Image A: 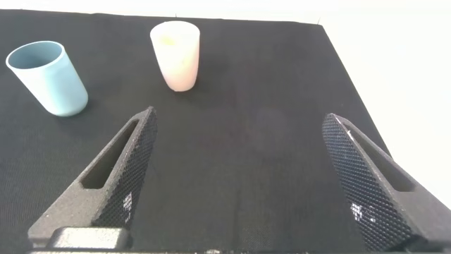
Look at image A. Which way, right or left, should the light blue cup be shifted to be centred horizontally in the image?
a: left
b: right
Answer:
b
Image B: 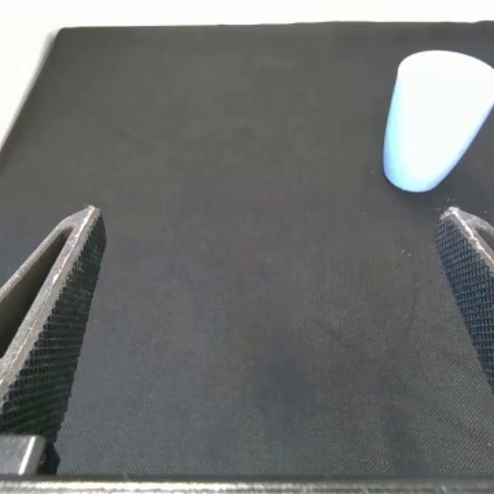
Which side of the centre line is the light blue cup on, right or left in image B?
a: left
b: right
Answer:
b
